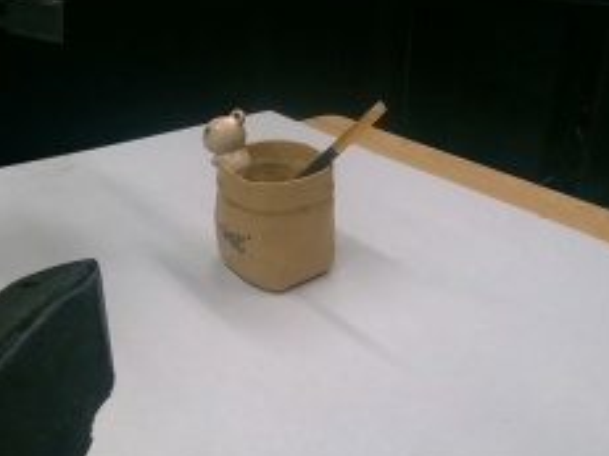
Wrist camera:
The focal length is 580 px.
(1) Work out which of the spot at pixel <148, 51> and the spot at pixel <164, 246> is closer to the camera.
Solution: the spot at pixel <164, 246>
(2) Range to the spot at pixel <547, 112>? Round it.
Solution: 154 centimeters
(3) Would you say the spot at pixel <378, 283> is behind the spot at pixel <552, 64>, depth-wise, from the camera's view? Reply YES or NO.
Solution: NO
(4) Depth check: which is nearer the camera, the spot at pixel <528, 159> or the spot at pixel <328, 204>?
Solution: the spot at pixel <328, 204>
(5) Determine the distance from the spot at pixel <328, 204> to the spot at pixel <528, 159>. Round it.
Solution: 141 centimeters
